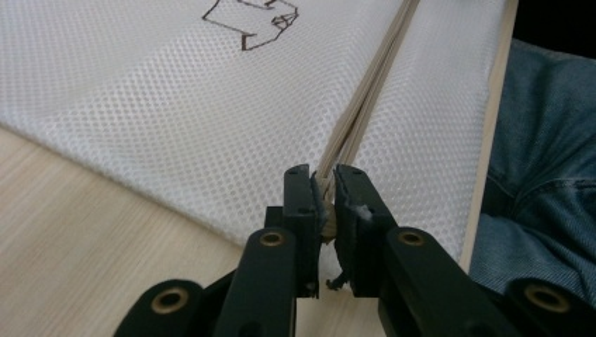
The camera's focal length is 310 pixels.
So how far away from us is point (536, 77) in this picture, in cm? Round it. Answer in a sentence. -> Point (536, 77) sits 30 cm from the camera.
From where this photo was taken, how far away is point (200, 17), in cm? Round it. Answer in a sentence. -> The depth at point (200, 17) is 22 cm.
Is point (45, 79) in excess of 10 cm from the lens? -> Yes.
